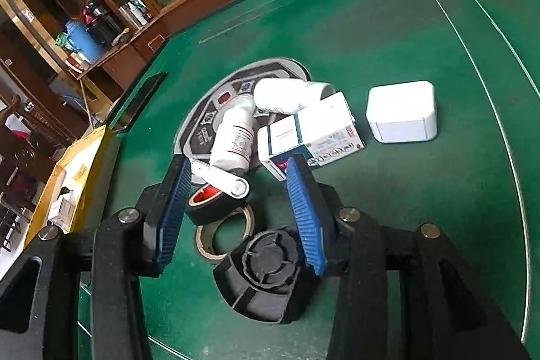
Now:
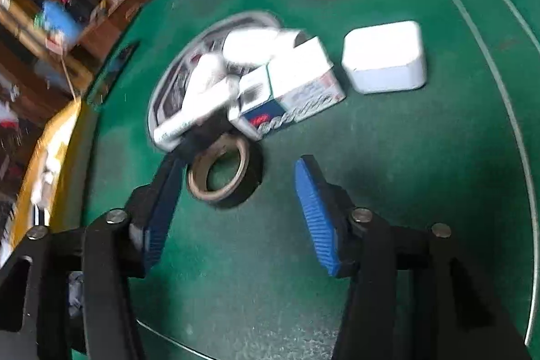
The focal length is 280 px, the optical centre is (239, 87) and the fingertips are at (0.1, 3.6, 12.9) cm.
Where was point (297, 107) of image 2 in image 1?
[322, 153]
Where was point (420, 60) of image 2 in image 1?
[434, 115]
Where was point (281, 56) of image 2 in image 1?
[309, 107]
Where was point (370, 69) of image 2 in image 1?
[390, 122]
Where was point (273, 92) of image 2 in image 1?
[301, 139]
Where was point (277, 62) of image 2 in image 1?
[305, 113]
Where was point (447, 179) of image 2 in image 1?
[452, 220]
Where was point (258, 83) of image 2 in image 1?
[287, 130]
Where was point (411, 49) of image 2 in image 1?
[426, 106]
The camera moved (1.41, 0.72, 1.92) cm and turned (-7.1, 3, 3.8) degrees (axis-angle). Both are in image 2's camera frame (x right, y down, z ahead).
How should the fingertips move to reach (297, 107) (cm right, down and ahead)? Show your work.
Same point in image 1: (322, 153)
Lens distortion: too large to triangulate
Estimated depth ~ 18.8 cm
Right of the camera = (x - centre x) * depth / focal length = (297 - 239) * 18.8 / 280 = 3.9 cm
Down from the camera = (y - centre y) * depth / focal length = (107 - 87) * 18.8 / 280 = 1.3 cm
Offset = (right, down, depth) - fingertips = (3.9, 1.3, 18.8) - (0.1, 3.6, 12.9) = (3.8, -2.3, 5.9) cm
Between the fingers? no
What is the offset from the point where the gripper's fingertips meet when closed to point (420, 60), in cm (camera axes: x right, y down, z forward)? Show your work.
Same point in image 1: (434, 115)
Lens distortion: too large to triangulate
Estimated depth ~ 13.7 cm
Right of the camera ~ 10.6 cm
Down from the camera ~ -1.6 cm
Offset = (right, down, depth) - fingertips = (10.6, -1.6, 13.7) - (0.1, 3.6, 12.9) = (10.5, -5.2, 0.8) cm
Between the fingers? no
